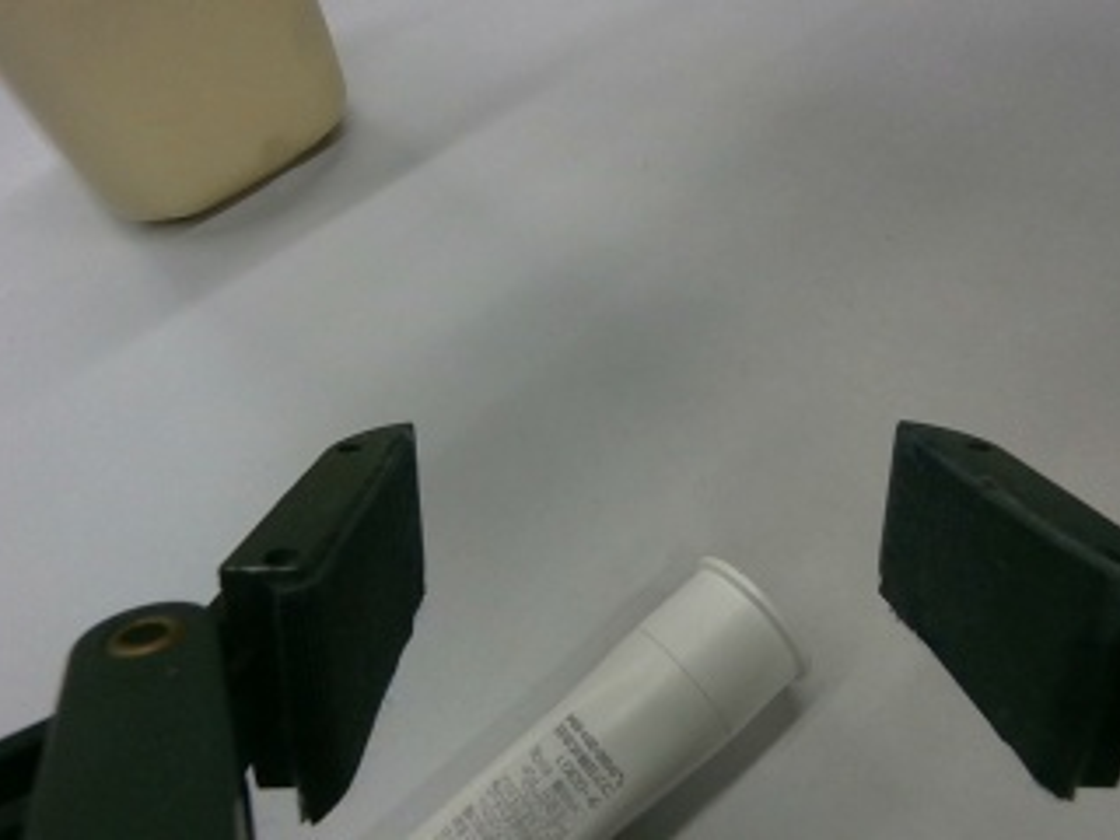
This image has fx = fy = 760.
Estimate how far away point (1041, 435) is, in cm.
16.7
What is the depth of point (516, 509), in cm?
16.8
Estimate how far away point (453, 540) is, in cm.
16.5
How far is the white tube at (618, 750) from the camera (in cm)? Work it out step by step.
Real span ≈ 2.0 cm
Edges: (569, 697), (659, 794)
Apparent span = sqrt((659 - 569)^2 + (794 - 697)^2) = 132 px
Depth = focal length * real span / apparent span = 760 * 2.0 / 132 = 11.5 cm
